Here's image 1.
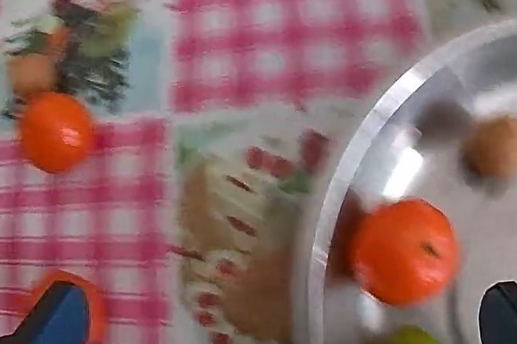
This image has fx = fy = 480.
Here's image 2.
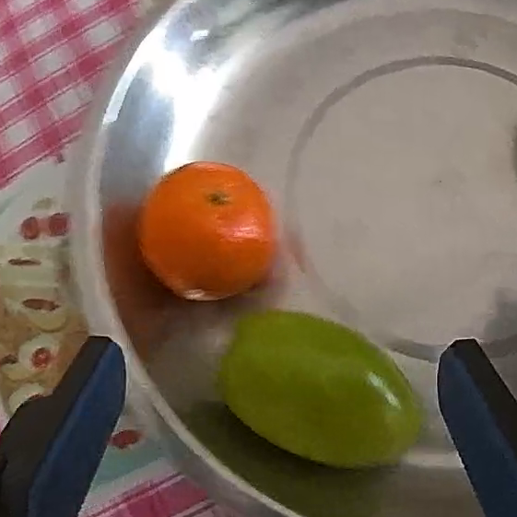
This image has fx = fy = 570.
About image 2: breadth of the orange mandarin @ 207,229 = 4.1 centimeters
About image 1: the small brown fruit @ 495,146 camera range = 17.8 centimeters
